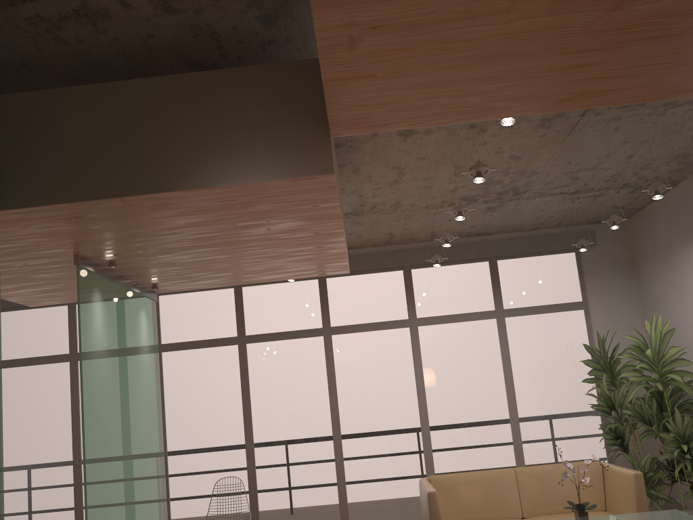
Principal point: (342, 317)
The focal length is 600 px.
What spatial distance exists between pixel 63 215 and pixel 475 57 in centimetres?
203

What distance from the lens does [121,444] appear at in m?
3.92

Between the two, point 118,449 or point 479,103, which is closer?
point 479,103

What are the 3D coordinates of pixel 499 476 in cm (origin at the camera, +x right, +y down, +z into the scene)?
(147, 147, 557)

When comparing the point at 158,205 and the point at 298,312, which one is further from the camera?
the point at 298,312

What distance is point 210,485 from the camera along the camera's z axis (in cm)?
688

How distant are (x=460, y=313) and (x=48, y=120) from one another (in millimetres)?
5110

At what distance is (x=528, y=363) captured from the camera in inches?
272

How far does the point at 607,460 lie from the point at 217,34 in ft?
19.8

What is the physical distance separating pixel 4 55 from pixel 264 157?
1.39m

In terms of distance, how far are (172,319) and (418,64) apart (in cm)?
556

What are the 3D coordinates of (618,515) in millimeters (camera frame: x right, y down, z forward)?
(2069, 1477, 4468)

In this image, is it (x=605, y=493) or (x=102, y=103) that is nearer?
(x=102, y=103)

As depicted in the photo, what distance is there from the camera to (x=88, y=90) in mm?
2827

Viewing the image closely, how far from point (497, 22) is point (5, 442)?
23.7ft

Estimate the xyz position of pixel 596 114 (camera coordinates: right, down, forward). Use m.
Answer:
(1.77, -1.42, 4.15)

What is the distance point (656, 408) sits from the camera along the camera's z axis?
5363 mm

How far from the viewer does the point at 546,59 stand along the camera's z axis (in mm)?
2253

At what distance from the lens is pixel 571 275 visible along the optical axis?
7.02 m

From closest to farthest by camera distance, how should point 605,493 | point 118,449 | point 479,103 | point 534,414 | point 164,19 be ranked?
point 479,103 → point 164,19 → point 118,449 → point 605,493 → point 534,414

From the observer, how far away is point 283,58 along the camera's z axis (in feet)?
10.3

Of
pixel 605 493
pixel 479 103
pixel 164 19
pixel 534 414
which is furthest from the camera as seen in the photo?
pixel 534 414

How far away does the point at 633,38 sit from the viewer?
2175 millimetres
